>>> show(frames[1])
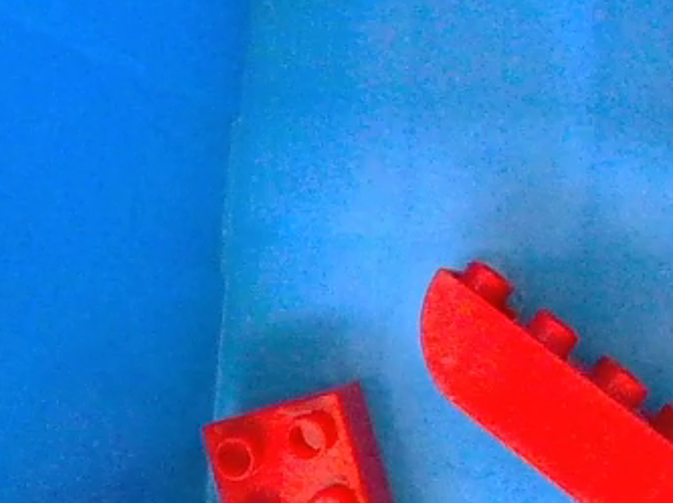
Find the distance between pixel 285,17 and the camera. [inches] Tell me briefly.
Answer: Looks like 7.5 inches.
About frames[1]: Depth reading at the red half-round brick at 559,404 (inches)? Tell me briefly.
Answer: Roughly 5.4 inches.
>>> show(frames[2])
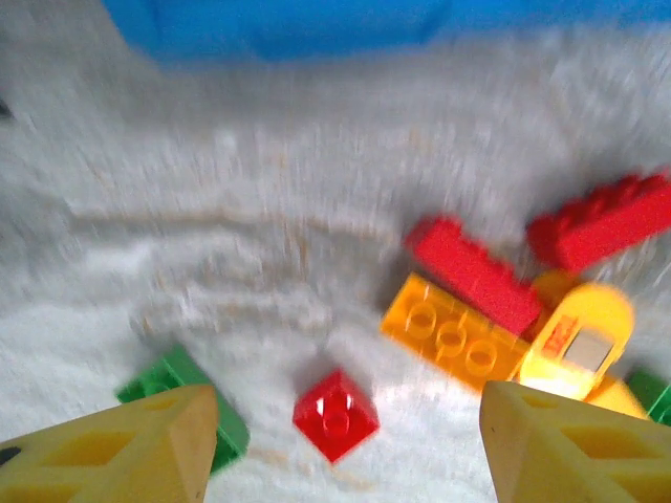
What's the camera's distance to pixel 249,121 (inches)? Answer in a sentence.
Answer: The depth is 7.8 inches.
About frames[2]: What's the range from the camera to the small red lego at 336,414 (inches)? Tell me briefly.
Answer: Around 7.9 inches.
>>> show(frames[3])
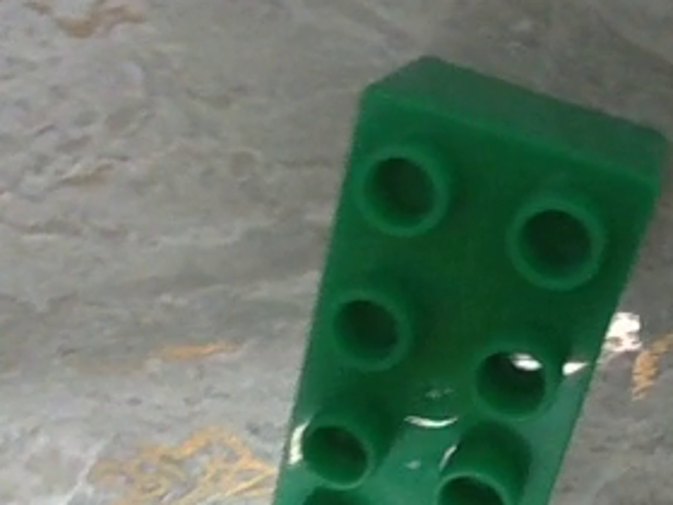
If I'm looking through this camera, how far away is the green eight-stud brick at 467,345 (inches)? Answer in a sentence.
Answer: The green eight-stud brick at 467,345 sits about 4.0 inches away.
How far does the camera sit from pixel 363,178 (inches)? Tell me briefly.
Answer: 3.8 inches or so.
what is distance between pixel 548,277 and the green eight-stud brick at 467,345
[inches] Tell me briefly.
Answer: Approximately 0.6 inches.
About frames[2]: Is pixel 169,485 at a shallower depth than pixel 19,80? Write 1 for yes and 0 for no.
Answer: 1
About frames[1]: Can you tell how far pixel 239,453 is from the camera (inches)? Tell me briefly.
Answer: 6.6 inches, roughly.
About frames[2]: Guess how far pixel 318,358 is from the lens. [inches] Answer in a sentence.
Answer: The camera is 8.6 inches from pixel 318,358.
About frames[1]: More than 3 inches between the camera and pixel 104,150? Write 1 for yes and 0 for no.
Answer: 1
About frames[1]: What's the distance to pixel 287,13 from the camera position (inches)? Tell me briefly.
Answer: About 7.4 inches.
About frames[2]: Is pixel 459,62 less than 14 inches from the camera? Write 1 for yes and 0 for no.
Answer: 1
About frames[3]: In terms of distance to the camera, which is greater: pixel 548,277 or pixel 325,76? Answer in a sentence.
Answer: I think pixel 325,76.
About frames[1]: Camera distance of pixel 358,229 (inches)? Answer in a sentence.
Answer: It's roughly 7.2 inches from the lens.
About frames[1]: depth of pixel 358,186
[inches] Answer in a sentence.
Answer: It's about 7.2 inches away.
